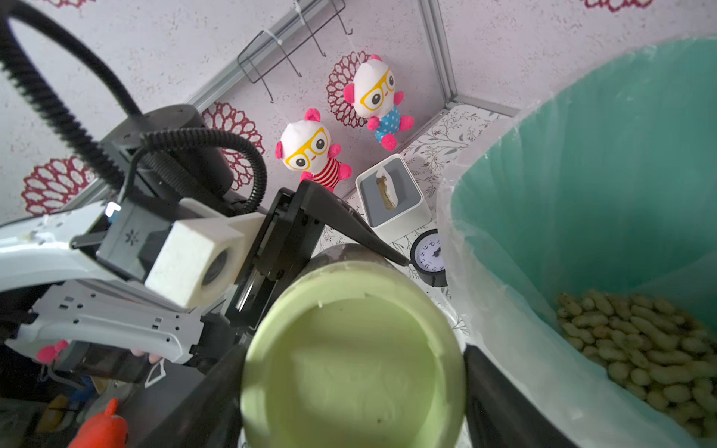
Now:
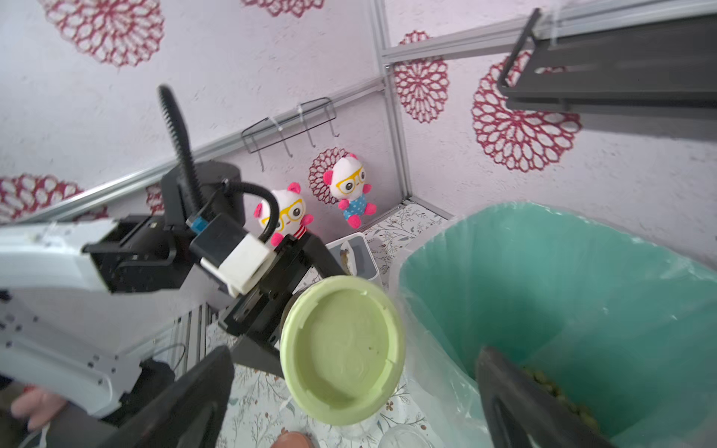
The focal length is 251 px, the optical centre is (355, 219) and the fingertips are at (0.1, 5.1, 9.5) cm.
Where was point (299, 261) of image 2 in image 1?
[302, 222]
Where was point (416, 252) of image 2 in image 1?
[474, 166]
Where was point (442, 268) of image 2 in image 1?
[514, 185]
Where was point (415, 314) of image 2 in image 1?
[480, 260]
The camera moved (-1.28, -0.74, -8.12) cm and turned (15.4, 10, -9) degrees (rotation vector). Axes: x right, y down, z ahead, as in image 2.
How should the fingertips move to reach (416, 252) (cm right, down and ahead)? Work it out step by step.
Match in image 1: (474, 166)
Lens distortion: small
Corrected for the turn = (474, 166) rotated by (-15.4, -10, 9) degrees = (424, 250)
Parallax in x = 424 - 416 = 8 px, too small to triangulate
Depth by eye: about 29.3 cm
Right of the camera: about 7.1 cm
Down from the camera: about 3.6 cm
Offset = (right, down, depth) - fingertips = (7.1, 3.6, 29.3) - (0.1, 5.1, 9.5) = (7.0, -1.5, 19.8) cm
Between the fingers? no
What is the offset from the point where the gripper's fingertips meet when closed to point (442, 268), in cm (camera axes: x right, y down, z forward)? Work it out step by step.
Match in image 1: (514, 185)
Lens distortion: small
Corrected for the turn = (514, 185) rotated by (-15.4, -10, 9) degrees = (458, 273)
Parallax in x = 458 - 442 = 16 px
Pixels from centre = 458 - 355 = 103 px
Depth = (focal length * move right - pixels from centre * move ahead) / parallax = (251 * (-1.28) - 103 * (-8.12)) / 16 = (-321.28 - (-836.36)) / 16 = 515.08 / 16 = 32.2 cm
Right of the camera: about 11.1 cm
Down from the camera: about 6.0 cm
Offset = (right, down, depth) - fingertips = (11.1, 6.0, 32.2) - (0.1, 5.1, 9.5) = (11.0, 0.9, 22.7) cm
Between the fingers? no
